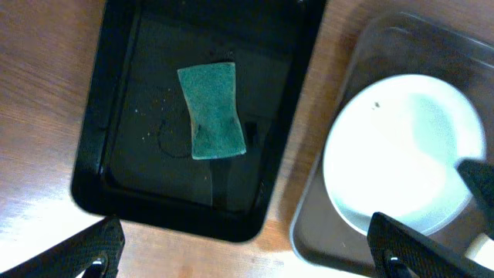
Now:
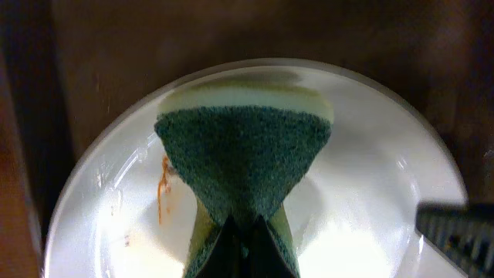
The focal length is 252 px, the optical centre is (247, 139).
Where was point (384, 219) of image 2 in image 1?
[442, 173]
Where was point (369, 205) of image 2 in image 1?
[438, 164]
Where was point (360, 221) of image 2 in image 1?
[432, 169]
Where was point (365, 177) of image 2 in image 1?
[442, 152]
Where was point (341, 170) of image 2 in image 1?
[434, 145]
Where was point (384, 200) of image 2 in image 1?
[445, 164]
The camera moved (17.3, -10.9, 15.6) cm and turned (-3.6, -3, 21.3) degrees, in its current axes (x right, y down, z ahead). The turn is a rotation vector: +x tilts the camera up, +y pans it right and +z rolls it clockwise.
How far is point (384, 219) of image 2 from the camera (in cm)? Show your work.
In image 1: (442, 173)
Lens distortion: small
With the camera's turn undone = (442, 173) rotated by (3.6, 3, -21.3) degrees = (460, 80)
Shift in y = 80 - 219 = -139 px
Pixels from centre = 80 - 139 = -59 px
Depth = (focal length * move down - pixels from centre * move ahead) / shift = (252 * (-10.9) - (-59) * 15.6) / (-139) = (-2746.8 - (-920.4)) / (-139) = -1826.4 / (-139) = 13.1 cm
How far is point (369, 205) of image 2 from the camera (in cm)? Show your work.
In image 1: (438, 164)
Lens distortion: small
With the camera's turn undone = (438, 164) rotated by (3.6, 3, -21.3) degrees = (453, 72)
Shift in y = 72 - 205 = -133 px
Pixels from centre = 72 - 139 = -67 px
Depth = (focal length * move down - pixels from centre * move ahead) / shift = (252 * (-10.9) - (-67) * 15.6) / (-133) = (-2746.8 - (-1045.2)) / (-133) = -1701.6 / (-133) = 12.8 cm
